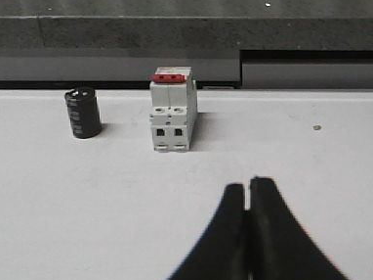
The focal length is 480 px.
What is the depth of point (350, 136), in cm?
49.7
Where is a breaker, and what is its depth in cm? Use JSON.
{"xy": [172, 110], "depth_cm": 46.3}
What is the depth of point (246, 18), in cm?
54.3
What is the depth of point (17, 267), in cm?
34.9
